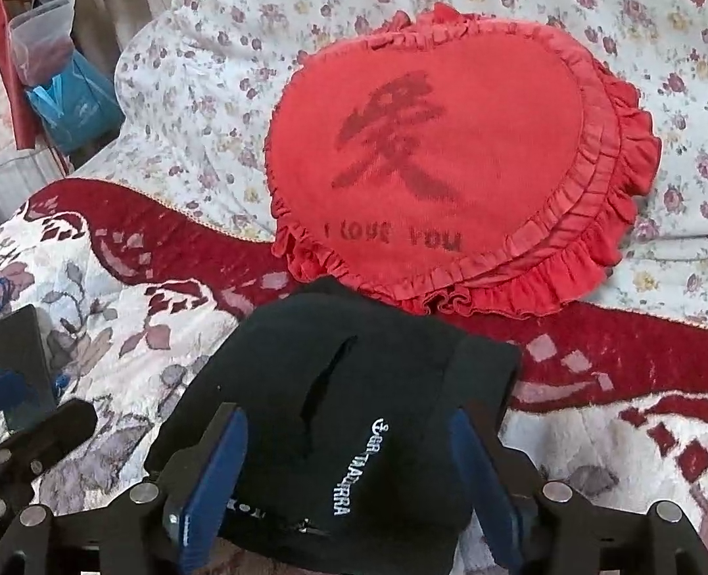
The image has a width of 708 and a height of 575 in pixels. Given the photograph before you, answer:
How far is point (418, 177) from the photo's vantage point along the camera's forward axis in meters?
0.338

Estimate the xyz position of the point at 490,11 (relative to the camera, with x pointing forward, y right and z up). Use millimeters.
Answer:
(372, 159, 322)

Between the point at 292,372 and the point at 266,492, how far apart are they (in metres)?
0.075

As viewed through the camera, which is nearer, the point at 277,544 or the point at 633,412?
the point at 277,544

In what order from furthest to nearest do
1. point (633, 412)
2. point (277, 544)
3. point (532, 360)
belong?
point (532, 360) > point (633, 412) > point (277, 544)

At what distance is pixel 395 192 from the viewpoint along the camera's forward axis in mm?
345

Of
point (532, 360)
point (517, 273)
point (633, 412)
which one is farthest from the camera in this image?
point (517, 273)

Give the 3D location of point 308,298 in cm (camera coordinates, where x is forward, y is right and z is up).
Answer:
(29.3, -3.3, -0.8)

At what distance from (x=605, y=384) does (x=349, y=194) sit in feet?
0.880

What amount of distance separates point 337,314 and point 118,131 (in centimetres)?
104.3

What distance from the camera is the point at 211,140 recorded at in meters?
0.591

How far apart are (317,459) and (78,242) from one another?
0.477 m

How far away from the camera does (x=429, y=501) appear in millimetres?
180

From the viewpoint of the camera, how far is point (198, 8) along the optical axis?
553mm

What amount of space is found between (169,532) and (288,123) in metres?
0.427

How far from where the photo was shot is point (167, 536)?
0.065m

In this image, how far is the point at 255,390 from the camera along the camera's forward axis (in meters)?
0.238

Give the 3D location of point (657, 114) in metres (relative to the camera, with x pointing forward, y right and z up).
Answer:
(0.320, 0.331, 0.193)

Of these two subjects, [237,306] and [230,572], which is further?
[237,306]

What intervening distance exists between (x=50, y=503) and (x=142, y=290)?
0.301 meters

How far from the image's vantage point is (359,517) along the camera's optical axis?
176 millimetres

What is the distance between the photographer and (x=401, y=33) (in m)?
0.371

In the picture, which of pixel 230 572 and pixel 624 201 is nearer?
pixel 230 572
